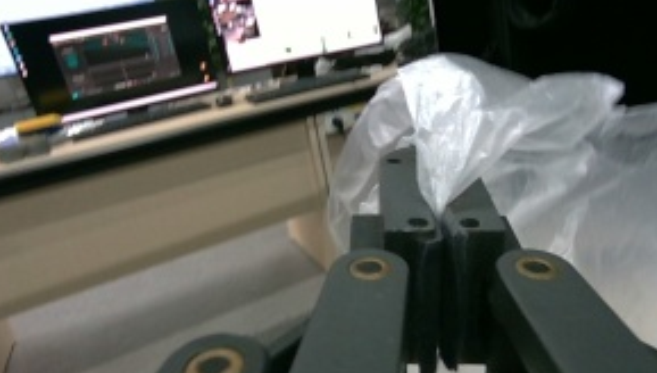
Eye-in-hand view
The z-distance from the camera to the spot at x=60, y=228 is 1.48 m.
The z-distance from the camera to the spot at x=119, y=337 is 1.92 m.
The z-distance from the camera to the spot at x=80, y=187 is 1.47 m.
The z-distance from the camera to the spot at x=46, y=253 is 1.49 m.
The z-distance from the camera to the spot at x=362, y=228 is 0.09 m.
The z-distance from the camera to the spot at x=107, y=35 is 1.73 m.
